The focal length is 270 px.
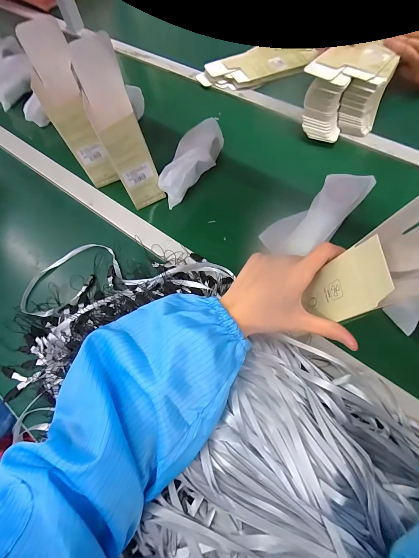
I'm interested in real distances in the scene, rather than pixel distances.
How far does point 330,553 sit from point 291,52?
995mm

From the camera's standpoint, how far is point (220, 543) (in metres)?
0.26

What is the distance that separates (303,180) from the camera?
58.4 cm

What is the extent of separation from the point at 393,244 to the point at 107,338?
0.31m

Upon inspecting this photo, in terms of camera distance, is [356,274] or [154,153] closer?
[356,274]

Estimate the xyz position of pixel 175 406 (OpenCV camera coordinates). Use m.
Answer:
(-0.031, 0.116, 0.243)

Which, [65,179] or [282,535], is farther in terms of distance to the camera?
[65,179]

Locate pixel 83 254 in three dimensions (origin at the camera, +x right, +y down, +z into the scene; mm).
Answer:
(-222, -44, 474)

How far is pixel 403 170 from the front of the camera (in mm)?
537

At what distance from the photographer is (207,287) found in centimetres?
40.7

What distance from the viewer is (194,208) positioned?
0.56m

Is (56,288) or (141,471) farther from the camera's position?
(56,288)

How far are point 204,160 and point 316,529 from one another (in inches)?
21.48

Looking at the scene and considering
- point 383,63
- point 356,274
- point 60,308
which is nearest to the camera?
point 356,274

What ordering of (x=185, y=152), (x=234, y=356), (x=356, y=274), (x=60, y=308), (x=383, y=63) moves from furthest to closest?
1. (x=383, y=63)
2. (x=185, y=152)
3. (x=60, y=308)
4. (x=234, y=356)
5. (x=356, y=274)

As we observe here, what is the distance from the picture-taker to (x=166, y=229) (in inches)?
21.53

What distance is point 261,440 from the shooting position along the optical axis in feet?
0.89

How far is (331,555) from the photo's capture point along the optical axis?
24.7 cm

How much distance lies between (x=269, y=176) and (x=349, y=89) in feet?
0.74

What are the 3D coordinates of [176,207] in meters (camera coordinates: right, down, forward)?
(-0.067, -0.145, 0.543)

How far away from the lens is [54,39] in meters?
0.40

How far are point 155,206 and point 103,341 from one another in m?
0.33

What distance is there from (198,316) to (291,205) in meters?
0.43
